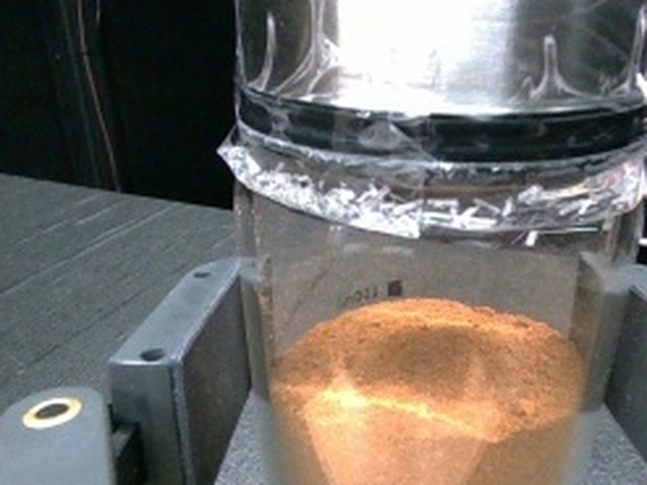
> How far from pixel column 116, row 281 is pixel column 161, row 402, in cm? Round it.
Around 21 centimeters, point to point.
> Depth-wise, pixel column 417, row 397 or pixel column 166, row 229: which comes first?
The nearer one is pixel column 417, row 397.
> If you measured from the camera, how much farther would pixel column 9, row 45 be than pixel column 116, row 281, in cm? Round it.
Pixel column 9, row 45 is 96 centimeters farther back.
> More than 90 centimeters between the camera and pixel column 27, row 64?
Yes.
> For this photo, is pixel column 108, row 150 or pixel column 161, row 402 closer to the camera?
Pixel column 161, row 402 is nearer the lens.
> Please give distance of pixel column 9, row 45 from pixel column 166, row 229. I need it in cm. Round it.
Estimated: 113 centimeters.
